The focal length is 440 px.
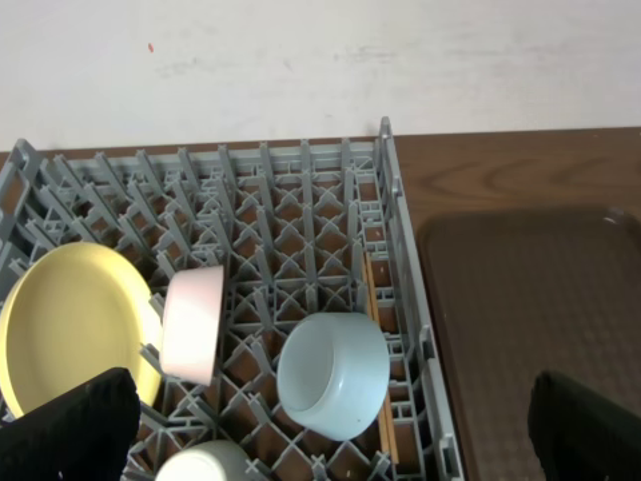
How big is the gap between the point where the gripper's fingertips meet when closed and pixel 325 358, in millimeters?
285

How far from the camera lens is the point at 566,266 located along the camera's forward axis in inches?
21.21

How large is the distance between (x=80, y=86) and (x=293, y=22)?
1.039 ft

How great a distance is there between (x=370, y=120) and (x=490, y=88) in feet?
0.59

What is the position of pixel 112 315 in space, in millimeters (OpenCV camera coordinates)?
(-211, 77, 442)

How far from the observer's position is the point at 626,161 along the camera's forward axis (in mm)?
641

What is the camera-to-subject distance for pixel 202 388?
18.27 inches

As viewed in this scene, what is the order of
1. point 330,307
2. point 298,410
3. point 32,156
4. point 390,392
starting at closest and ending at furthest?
point 298,410 < point 390,392 < point 330,307 < point 32,156

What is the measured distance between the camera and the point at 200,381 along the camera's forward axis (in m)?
0.40

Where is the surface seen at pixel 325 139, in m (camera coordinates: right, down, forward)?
(0.008, -0.160, 0.690)

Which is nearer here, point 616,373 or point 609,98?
point 616,373

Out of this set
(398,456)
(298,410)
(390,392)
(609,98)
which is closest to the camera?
(298,410)

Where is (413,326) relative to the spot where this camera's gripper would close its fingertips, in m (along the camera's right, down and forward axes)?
(0.092, 0.052, 0.336)

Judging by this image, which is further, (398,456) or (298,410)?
(398,456)

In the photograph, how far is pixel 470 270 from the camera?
541 millimetres

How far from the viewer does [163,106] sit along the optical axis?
0.64 metres

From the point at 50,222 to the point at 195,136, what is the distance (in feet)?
0.78

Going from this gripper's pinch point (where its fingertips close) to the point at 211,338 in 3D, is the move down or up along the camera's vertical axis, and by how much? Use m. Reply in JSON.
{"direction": "down", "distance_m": 0.053}

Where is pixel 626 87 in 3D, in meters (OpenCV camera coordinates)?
(0.448, -0.223, 0.621)

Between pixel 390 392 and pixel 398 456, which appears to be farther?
pixel 390 392

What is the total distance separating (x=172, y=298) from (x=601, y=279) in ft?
1.63

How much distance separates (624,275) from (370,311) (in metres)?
0.32

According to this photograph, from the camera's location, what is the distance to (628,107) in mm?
649

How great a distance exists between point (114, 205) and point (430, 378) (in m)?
0.48

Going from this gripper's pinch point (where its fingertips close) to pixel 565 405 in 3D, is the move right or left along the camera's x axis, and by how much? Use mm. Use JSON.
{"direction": "right", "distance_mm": 46}

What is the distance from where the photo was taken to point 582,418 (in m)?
0.07

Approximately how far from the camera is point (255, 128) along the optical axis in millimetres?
673
